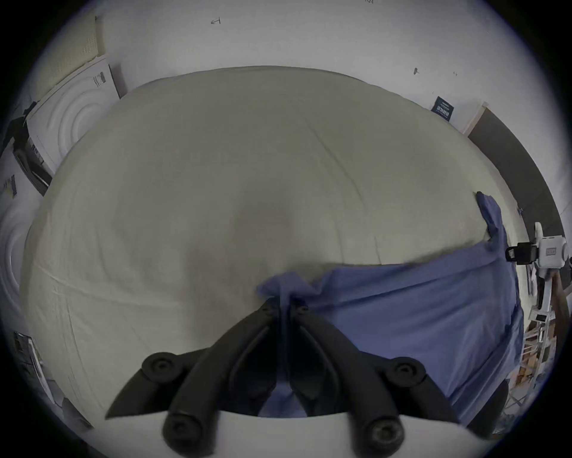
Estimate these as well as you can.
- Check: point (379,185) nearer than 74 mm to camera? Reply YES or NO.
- NO
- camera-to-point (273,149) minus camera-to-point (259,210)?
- 39 mm
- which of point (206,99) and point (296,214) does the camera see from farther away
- point (206,99)
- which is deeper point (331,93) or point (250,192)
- point (331,93)
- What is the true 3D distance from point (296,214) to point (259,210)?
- 34 mm
